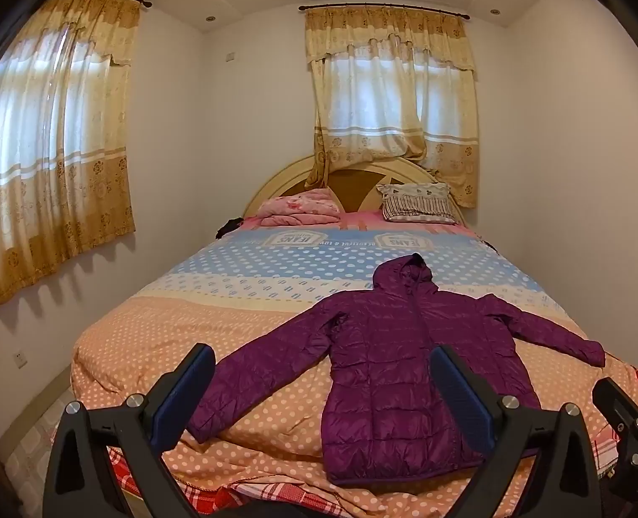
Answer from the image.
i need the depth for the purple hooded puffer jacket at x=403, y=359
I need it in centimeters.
Maybe 44.3 cm.
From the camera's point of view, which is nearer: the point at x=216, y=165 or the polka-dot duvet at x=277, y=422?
The polka-dot duvet at x=277, y=422, I think.
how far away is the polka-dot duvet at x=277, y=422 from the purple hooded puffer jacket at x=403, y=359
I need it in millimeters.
Roughly 254 mm.
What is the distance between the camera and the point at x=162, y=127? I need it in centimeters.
Somewhere near 164.5 cm.
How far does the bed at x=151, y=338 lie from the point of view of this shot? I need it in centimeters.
54.8 cm.
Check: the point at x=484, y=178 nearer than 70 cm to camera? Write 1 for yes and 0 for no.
0
